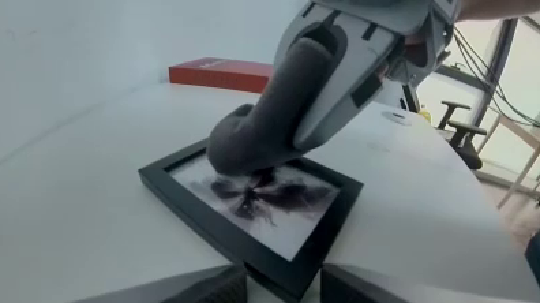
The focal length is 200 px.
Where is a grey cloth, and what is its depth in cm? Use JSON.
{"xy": [251, 141], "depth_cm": 13.9}
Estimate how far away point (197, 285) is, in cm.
6.5
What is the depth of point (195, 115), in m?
0.280
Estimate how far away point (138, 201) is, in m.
0.141
